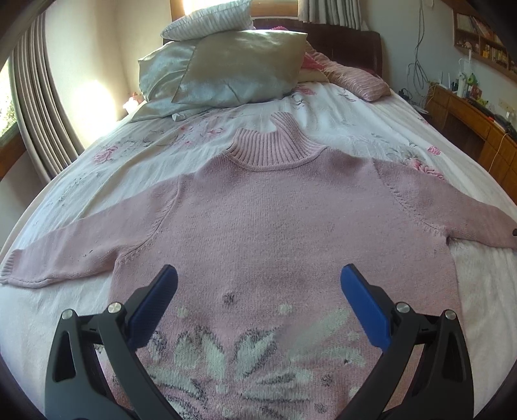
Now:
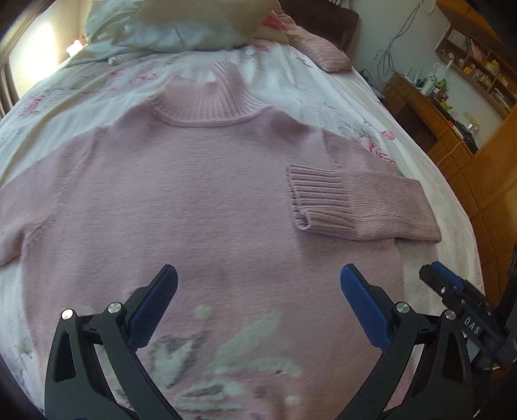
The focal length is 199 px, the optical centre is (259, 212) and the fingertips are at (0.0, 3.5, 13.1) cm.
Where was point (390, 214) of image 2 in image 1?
[441, 221]
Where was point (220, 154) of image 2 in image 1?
[293, 190]
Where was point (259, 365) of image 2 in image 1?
[329, 355]
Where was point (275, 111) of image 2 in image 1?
[331, 150]
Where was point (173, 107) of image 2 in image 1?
[248, 155]
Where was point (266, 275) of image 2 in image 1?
[337, 279]
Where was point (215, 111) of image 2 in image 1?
[283, 156]
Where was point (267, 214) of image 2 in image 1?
[335, 233]
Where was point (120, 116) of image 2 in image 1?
[203, 165]
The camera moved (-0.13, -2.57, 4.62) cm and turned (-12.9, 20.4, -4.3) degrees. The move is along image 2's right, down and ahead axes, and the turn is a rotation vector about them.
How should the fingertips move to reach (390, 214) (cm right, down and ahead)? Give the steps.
In image 1: (441, 221)
Lens distortion: too large to triangulate
Depth ≈ 21.9 cm
Right of the camera ≈ 17.2 cm
Down from the camera ≈ 0.2 cm
Offset = (right, down, depth) - fingertips = (17.2, 0.2, 21.9) - (0.0, 3.5, 13.1) = (17.2, -3.3, 8.8) cm
Would the fingertips close on that exact spot? no
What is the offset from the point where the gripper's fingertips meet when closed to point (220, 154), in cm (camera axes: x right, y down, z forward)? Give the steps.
In image 1: (293, 190)
Lens distortion: too large to triangulate
Depth ≈ 20.3 cm
Right of the camera ≈ -4.2 cm
Down from the camera ≈ -6.1 cm
Offset = (right, down, depth) - fingertips = (-4.2, -6.1, 20.3) - (0.0, 3.5, 13.1) = (-4.2, -9.6, 7.2) cm
Would the fingertips close on that exact spot? no
